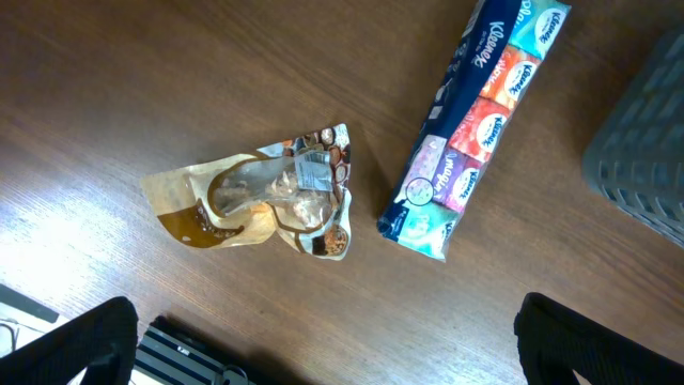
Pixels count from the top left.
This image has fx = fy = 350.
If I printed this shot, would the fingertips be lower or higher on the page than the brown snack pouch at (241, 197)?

The fingertips are lower in the shot.

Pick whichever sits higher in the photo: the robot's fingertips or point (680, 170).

In the photo, point (680, 170) appears higher than the robot's fingertips.

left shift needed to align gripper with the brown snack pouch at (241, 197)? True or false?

true

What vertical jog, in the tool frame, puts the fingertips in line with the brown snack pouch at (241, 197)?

Move the gripper 9.0 cm down.

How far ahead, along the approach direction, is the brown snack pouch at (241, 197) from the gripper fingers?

25.2 cm or so.

